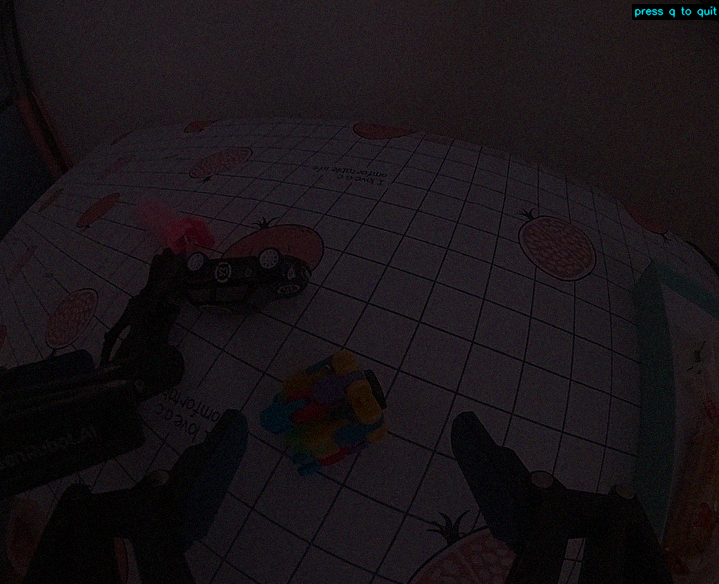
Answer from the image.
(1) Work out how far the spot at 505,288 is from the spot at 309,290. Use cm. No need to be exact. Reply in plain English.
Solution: Just about 11 cm.
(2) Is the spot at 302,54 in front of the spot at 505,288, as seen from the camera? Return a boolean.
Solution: false
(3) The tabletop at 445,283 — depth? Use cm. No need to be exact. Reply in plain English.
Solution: 17 cm, roughly.
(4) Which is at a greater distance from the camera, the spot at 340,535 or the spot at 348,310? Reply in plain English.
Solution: I'd go with the spot at 348,310.
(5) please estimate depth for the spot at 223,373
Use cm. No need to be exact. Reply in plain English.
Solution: 14 cm or so.
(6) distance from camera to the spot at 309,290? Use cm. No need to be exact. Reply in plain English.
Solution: It's 17 cm away.
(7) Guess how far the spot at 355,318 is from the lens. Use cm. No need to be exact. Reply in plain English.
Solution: 16 cm.
